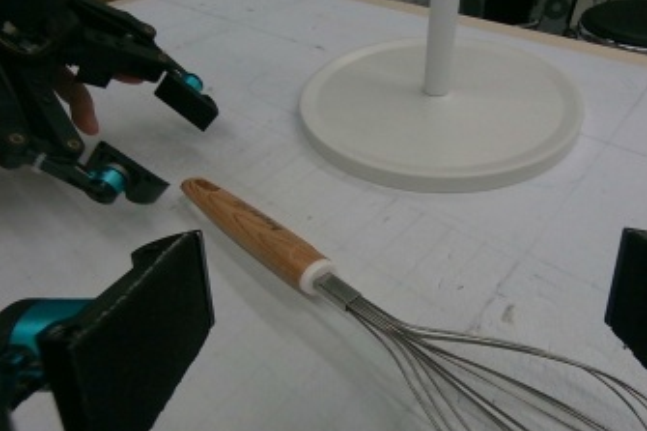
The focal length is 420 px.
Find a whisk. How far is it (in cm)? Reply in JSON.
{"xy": [489, 412], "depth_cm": 16.1}
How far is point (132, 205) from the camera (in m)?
0.26
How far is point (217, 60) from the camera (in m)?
0.41
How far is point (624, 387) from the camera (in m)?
0.17
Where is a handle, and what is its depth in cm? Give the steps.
Pixel: (282, 252)
Edges: (243, 247), (267, 216)
Apparent size = √((267 − 243)² + (247 − 216)²) = 39 px
Actual size ≈ 1.9 cm
Distance from the camera = focal length × actual size / apparent size = 420 × 1.9 / 39 = 20.5 cm
